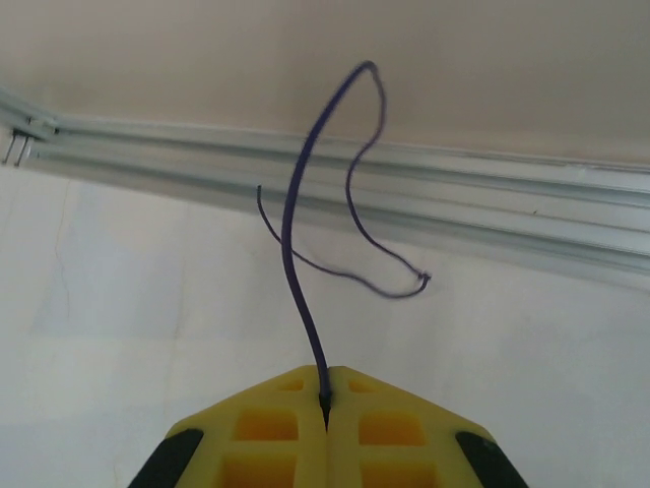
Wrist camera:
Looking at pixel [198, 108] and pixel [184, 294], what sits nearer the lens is pixel [184, 294].
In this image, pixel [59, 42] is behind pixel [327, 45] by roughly 9 cm.
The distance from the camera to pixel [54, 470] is 28 cm.
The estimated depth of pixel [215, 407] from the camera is 7 cm.
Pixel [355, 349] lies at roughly 20 cm from the camera.
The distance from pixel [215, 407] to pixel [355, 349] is 14 cm.
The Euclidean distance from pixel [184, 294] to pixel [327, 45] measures 17 cm.
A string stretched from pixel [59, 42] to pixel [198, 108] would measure 10 cm.
